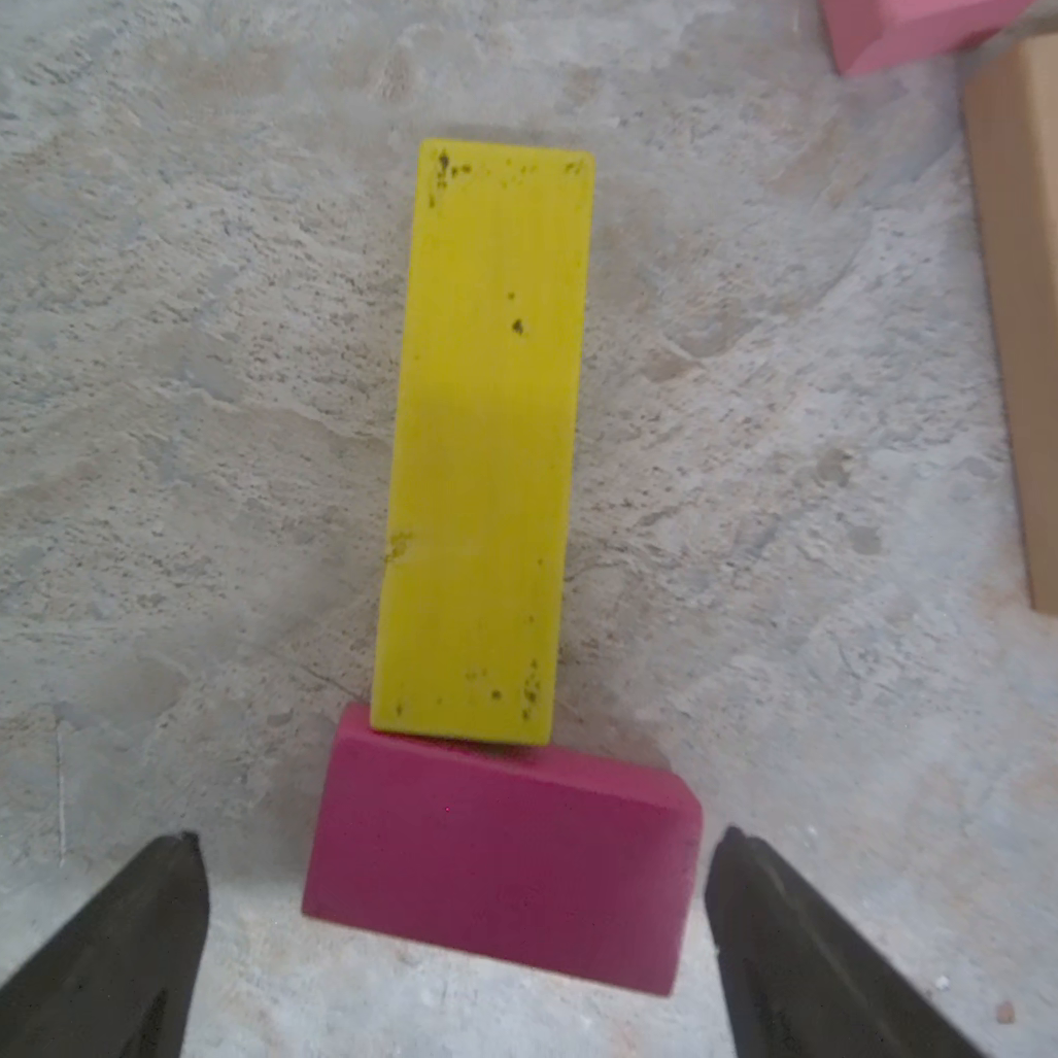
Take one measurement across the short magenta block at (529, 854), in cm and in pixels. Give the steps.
Real span ~ 5.5 cm
Opposite edges: (321, 809), (692, 890)
Apparent span = sqrt((692 - 321)**2 + (890 - 809)**2) = 380 px
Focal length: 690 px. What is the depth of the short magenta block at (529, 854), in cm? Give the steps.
Distance from the camera = focal length * real span / apparent span = 690 * 5.5 / 380 = 10.0 cm
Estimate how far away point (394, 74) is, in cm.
11.8
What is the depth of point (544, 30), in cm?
11.9
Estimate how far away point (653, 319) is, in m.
0.118
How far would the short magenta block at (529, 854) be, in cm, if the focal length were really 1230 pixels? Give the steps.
Distance from the camera = focal length * real span / apparent span = 1230 * 5.5 / 380 = 17.8 cm
